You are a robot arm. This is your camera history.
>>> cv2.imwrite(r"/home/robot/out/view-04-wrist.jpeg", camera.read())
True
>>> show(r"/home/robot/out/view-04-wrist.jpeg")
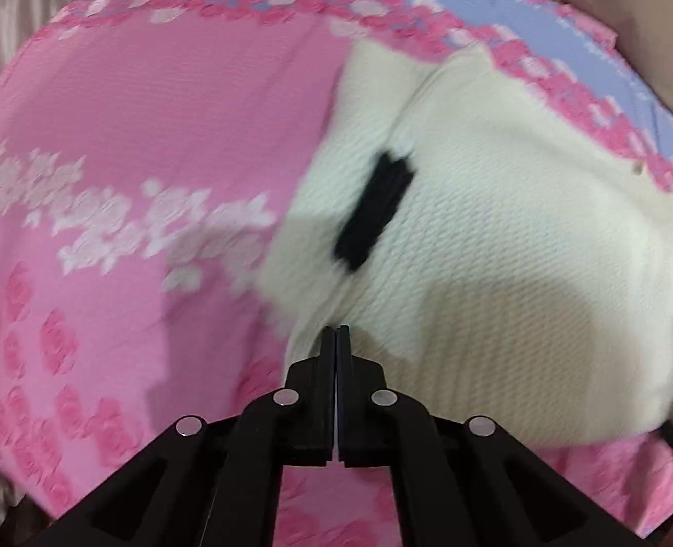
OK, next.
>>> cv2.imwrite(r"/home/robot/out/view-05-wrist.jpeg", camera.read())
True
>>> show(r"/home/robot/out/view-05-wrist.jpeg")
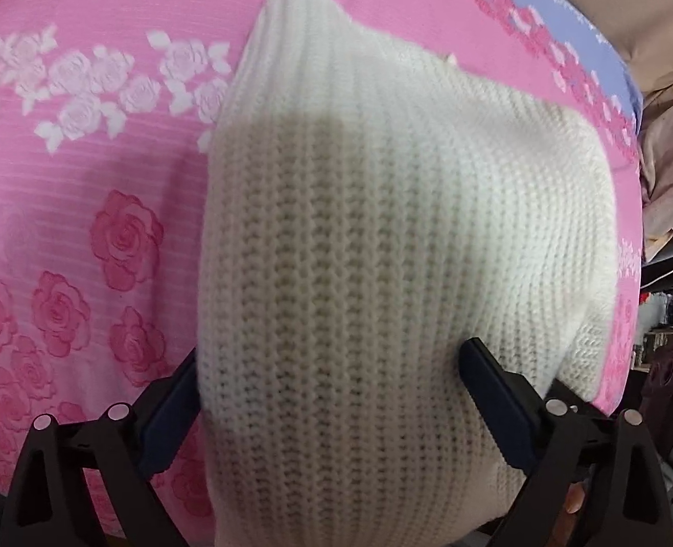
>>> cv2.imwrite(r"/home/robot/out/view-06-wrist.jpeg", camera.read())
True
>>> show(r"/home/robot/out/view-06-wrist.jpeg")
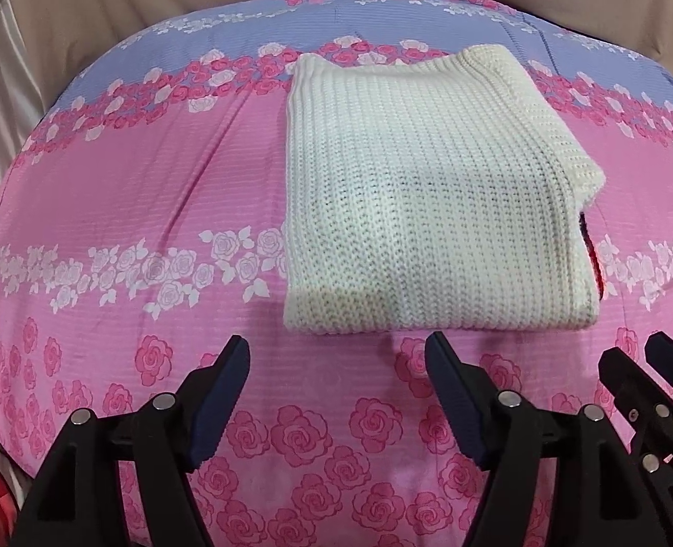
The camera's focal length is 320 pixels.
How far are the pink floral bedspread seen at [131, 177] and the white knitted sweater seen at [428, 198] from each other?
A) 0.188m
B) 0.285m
B)
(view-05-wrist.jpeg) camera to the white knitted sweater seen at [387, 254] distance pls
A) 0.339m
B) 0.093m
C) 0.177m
B)
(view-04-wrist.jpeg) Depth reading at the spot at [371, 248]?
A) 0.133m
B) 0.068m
A)
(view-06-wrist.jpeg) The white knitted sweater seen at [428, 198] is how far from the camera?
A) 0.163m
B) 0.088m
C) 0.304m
A)
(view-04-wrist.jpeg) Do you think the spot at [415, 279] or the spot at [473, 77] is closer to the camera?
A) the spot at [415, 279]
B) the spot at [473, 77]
A)
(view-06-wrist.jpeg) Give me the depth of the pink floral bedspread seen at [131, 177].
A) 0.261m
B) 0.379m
A)
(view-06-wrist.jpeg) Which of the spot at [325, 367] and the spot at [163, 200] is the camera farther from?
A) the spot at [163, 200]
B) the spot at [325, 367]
A)
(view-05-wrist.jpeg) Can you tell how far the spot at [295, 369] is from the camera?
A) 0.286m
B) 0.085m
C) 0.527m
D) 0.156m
B)
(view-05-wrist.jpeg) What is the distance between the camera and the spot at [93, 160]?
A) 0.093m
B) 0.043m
A)
